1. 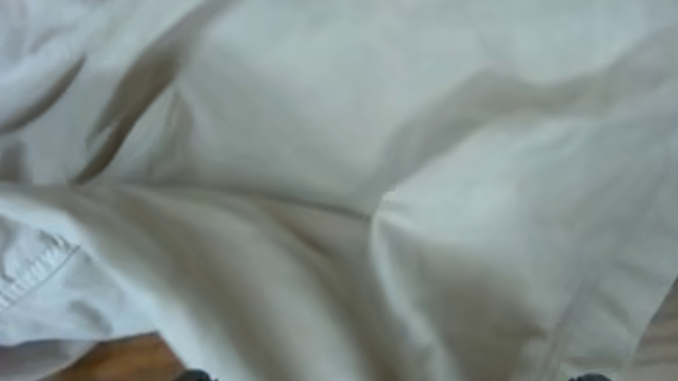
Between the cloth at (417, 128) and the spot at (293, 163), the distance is 5.7 centimetres.
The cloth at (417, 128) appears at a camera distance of 26.2 centimetres.
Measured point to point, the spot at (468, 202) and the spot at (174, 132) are 13.4 centimetres apart.
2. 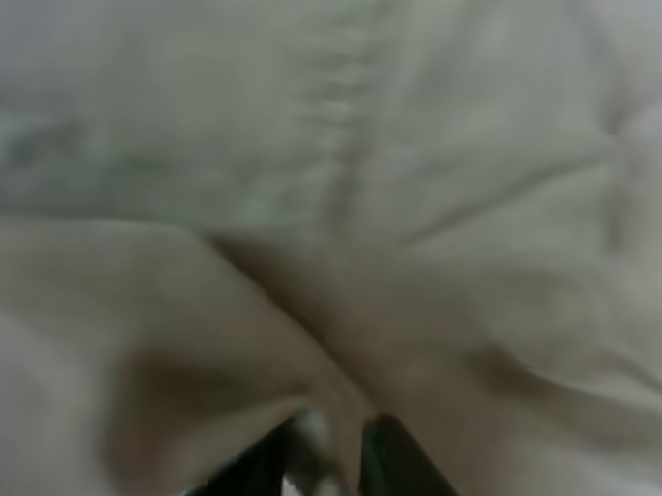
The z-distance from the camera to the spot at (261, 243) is 20.0 centimetres.
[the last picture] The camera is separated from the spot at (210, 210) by 19.9 centimetres.
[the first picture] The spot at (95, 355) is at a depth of 36.1 centimetres.
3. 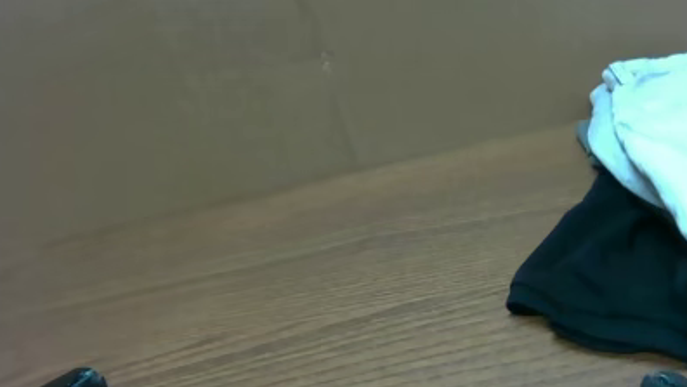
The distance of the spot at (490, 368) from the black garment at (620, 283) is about 9.3 centimetres.
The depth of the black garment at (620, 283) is 32.7 centimetres.
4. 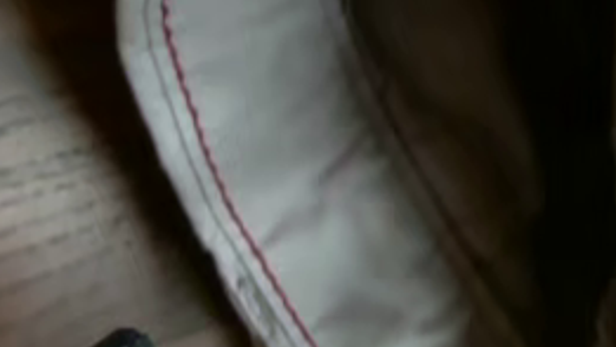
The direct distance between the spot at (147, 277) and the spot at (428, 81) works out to 6.6 centimetres.
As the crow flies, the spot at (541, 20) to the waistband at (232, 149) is 7.9 centimetres.
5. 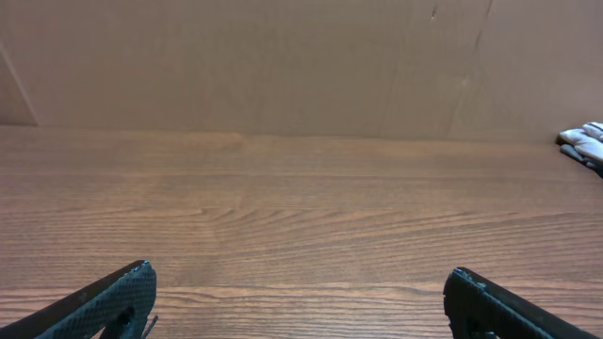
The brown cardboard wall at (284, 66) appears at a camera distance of 54.7 centimetres.
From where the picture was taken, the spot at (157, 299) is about 27.5 centimetres away.
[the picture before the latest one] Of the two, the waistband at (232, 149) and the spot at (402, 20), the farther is the spot at (402, 20).
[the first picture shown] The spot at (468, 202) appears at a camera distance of 24.4 centimetres.
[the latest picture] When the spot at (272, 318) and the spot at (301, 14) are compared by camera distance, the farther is the spot at (301, 14).
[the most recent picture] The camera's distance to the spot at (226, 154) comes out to 52.8 centimetres.
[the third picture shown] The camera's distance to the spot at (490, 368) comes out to 32.7 centimetres.
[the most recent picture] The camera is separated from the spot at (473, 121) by 63.9 centimetres.
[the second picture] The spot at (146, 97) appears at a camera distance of 19.6 centimetres.
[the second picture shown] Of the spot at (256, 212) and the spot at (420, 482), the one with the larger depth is the spot at (256, 212).
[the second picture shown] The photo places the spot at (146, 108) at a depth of 19.6 centimetres.
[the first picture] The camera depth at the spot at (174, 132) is 29.8 centimetres.
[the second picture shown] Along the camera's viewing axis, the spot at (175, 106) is 19.6 centimetres out.
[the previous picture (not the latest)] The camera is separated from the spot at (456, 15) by 15.8 centimetres.
